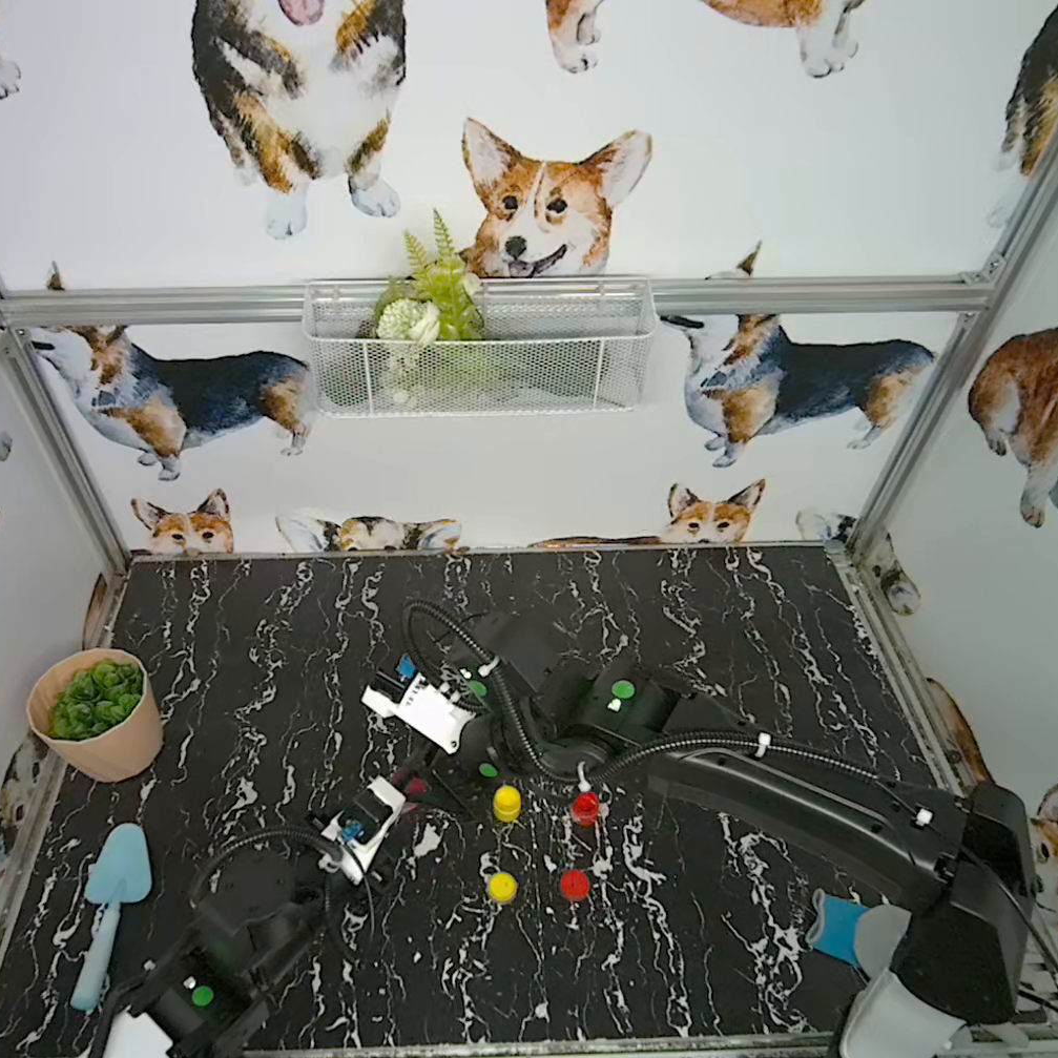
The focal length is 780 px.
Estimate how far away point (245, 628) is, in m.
1.16
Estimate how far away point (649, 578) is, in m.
1.22
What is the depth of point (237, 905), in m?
0.57
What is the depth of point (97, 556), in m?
1.22
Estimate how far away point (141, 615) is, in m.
1.17
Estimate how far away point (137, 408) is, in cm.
107.1
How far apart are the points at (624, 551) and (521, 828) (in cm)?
51.4
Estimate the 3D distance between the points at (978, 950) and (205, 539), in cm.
113.3
